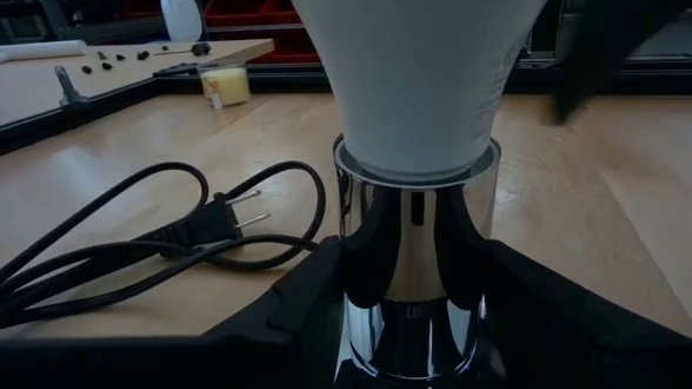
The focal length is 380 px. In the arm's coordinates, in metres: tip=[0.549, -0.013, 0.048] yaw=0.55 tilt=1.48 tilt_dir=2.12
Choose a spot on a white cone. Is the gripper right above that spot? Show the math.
White cone: at (419, 57)
Spot straight below the gripper: (413, 370)
Offset right in the image: about -0.002 m
Offset up in the image: about -0.025 m (measured parallel to the ground, though from here the point appears above the landing spot)
Image right, in the arm's axes = (cos(yaw), sin(yaw)) = (cos(0.55), sin(0.55)) = (0.853, 0.523)
Image up, in the arm's axes = (-sin(yaw), cos(yaw)) = (-0.523, 0.853)
Move = offset right * image right + offset up * image up = -0.002 * (0.853, 0.523) + (-0.025) * (-0.523, 0.853) = (0.011, -0.022) m
New position = tip + move = (0.549, -0.013) + (0.011, -0.022) = (0.560, -0.035) m
Distance to move = sqrt(0.011^2 + (-0.022)^2) = 0.025 m
Lined up (within 0.02 m)? 0.025 >= 0.02, so no
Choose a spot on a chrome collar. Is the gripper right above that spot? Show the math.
Chrome collar: at (411, 230)
Spot straight below the gripper: (413, 370)
Offset right in the image: about -0.003 m
Offset up in the image: about -0.020 m (measured parallel to the ground, though from here the point appears above the landing spot)
Image right, in the arm's axes = (cos(yaw), sin(yaw)) = (cos(0.55), sin(0.55)) = (0.853, 0.523)
Image up, in the arm's axes = (-sin(yaw), cos(yaw)) = (-0.523, 0.853)
Move = offset right * image right + offset up * image up = -0.003 * (0.853, 0.523) + (-0.020) * (-0.523, 0.853) = (0.008, -0.019) m
New position = tip + move = (0.549, -0.013) + (0.008, -0.019) = (0.557, -0.032) m
Distance to move = sqrt(0.008^2 + (-0.019)^2) = 0.021 m
Lined up (within 0.02 m)? 0.021 >= 0.02, so no
